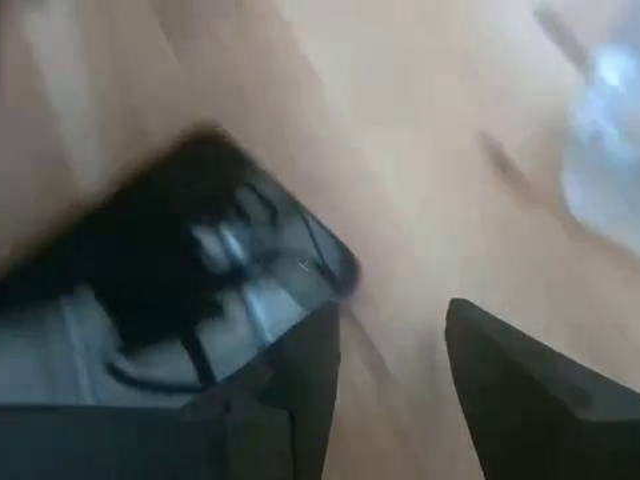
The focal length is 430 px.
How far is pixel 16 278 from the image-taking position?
124 millimetres

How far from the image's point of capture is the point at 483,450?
3.21 inches

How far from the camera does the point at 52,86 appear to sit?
0.517 ft

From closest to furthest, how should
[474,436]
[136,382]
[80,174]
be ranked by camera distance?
1. [474,436]
2. [136,382]
3. [80,174]

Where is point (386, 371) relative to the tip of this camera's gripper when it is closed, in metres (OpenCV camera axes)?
(-0.001, 0.016, 0.008)

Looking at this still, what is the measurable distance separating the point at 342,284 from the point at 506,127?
8.2cm

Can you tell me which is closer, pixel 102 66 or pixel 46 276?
pixel 46 276

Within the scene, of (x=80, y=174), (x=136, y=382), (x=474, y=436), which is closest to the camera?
(x=474, y=436)

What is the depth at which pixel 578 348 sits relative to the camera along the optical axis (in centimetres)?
11.6

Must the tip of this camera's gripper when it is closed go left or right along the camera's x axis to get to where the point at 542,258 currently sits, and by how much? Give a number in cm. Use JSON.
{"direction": "right", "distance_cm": 4.9}

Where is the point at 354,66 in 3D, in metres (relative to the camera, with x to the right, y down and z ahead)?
(0.013, -0.064, 0.159)

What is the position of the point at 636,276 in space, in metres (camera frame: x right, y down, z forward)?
(0.096, 0.011, 0.124)

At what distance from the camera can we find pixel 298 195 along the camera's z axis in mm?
138

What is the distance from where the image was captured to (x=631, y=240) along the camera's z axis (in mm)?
128

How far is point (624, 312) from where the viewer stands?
11.9 centimetres

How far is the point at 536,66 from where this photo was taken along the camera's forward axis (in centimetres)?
15.7

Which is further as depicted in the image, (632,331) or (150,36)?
(150,36)

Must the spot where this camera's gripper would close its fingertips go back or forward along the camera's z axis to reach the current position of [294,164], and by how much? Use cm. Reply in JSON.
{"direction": "forward", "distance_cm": 3.4}

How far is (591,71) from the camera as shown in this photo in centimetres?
15.5

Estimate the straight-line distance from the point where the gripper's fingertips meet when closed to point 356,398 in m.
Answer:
0.03

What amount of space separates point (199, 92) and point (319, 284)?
8.4cm

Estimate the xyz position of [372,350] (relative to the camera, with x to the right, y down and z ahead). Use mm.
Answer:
(15, 30, 118)

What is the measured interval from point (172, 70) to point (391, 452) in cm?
14.5

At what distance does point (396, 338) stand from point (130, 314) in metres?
0.07

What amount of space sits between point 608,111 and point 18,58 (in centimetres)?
21.3

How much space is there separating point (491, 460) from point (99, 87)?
0.17 metres

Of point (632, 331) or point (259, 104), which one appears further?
point (259, 104)
